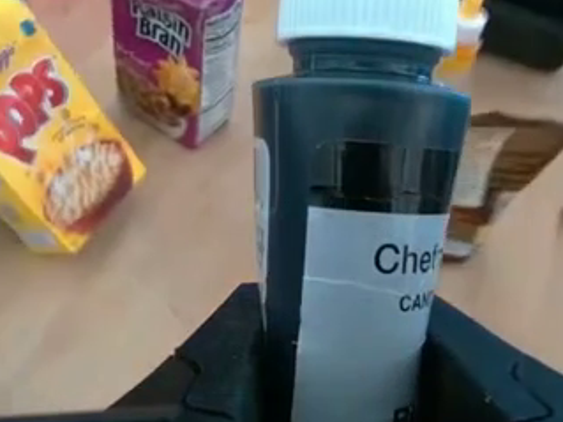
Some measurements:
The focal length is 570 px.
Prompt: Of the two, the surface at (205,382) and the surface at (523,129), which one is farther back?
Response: The surface at (523,129).

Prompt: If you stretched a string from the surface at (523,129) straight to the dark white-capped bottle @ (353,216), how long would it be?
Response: Approximately 261 mm.

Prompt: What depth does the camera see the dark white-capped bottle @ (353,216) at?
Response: Approximately 74 mm.

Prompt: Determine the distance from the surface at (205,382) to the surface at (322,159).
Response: Approximately 31 mm.

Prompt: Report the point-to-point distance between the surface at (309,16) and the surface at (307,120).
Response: Approximately 14 mm.

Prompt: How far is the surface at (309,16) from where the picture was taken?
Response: Approximately 75 mm.

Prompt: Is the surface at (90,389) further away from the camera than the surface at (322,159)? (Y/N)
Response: Y.

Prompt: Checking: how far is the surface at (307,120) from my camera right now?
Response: Approximately 74 mm.

